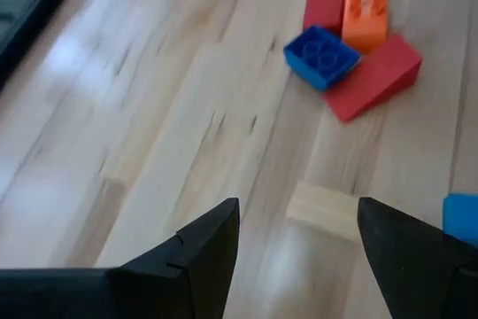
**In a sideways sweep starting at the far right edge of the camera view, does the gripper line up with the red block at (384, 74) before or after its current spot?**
Before

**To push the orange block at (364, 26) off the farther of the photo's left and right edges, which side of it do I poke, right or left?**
Right

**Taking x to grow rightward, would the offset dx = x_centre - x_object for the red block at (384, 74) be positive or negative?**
Negative

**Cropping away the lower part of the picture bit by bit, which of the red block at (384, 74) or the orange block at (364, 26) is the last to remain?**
The orange block

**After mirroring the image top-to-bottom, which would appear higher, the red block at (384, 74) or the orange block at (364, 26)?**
The red block

